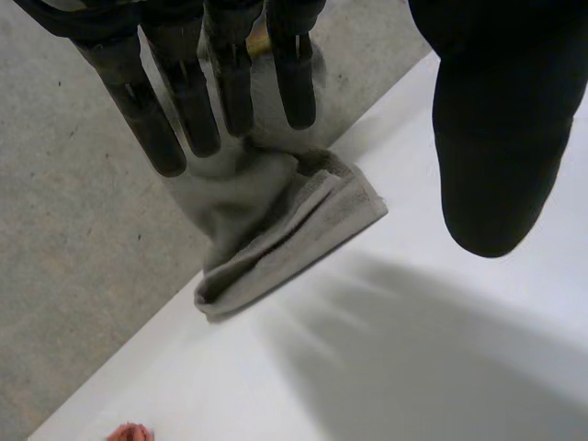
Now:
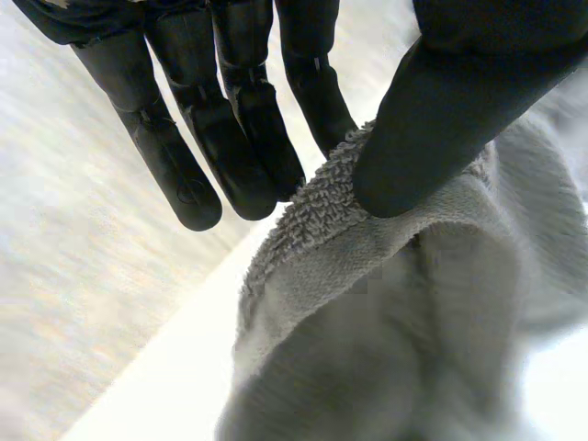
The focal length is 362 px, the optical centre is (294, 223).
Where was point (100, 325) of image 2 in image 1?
[107, 259]
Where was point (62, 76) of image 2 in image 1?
out of view
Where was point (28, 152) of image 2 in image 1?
[16, 31]
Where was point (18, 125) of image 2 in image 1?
out of view
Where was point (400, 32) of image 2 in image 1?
out of view
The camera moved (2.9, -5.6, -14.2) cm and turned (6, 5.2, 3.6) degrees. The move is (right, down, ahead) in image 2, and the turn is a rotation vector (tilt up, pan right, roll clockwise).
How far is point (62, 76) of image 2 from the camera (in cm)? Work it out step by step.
In image 1: out of view, so can't triangulate
Depth ≈ 61.1 cm
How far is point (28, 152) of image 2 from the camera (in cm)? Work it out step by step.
In image 1: (16, 31)
Lens distortion: small
Corrected for the turn = (16, 31) rotated by (-6, -5.2, -3.6) degrees = (-36, 83)
Shift in y = 83 - 152 = -69 px
Pixels from centre = 83 - 223 = -140 px
Depth = (focal length · move down - pixels from centre · move ahead) / shift = (362 · (-5.6) - (-140) · (-14.2)) / (-69) = (-2027.2 - 1988) / (-69) = -4015.2 / (-69) = 58.2 cm
